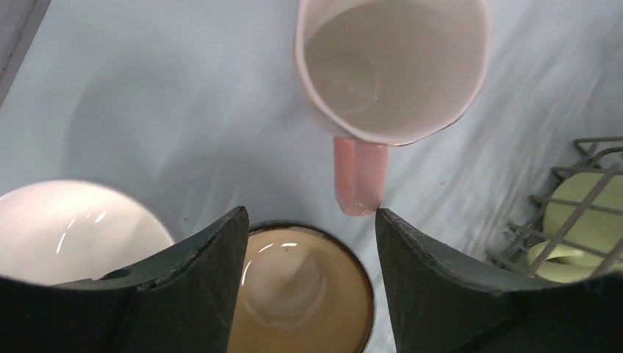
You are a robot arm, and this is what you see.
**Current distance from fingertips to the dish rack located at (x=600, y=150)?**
~0.268 meters

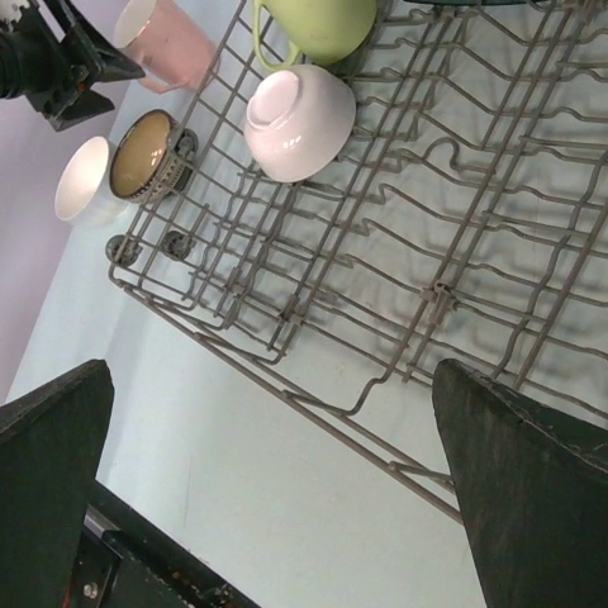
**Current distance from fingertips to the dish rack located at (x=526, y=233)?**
~0.277 meters

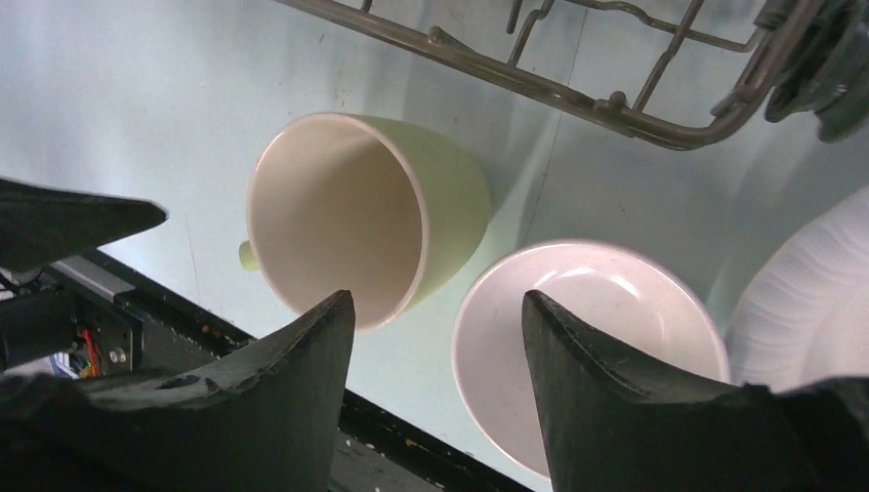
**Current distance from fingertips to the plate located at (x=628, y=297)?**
~0.108 meters

